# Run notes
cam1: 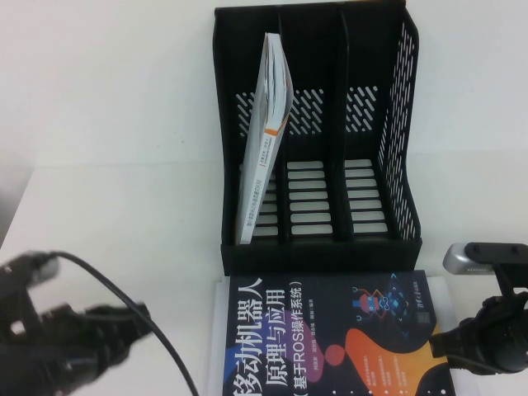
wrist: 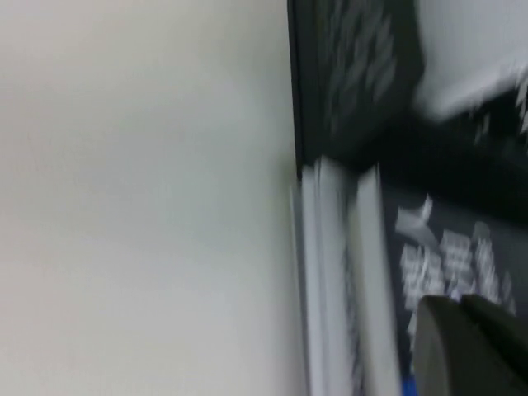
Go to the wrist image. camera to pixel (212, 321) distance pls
0.253 m.
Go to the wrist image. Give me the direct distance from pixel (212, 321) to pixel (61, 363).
0.074 m.
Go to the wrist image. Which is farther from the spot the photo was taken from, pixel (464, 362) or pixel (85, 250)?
Pixel (85, 250).
